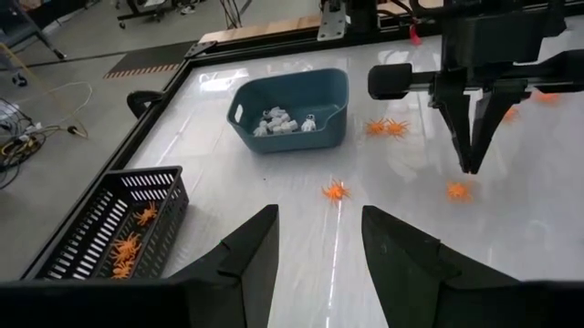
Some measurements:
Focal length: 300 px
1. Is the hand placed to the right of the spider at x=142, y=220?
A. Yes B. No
A. Yes
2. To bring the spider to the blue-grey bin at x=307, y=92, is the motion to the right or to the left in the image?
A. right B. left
A. right
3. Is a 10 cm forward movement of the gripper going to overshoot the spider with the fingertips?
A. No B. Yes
A. No
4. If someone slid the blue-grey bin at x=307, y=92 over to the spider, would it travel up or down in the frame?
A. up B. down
B. down
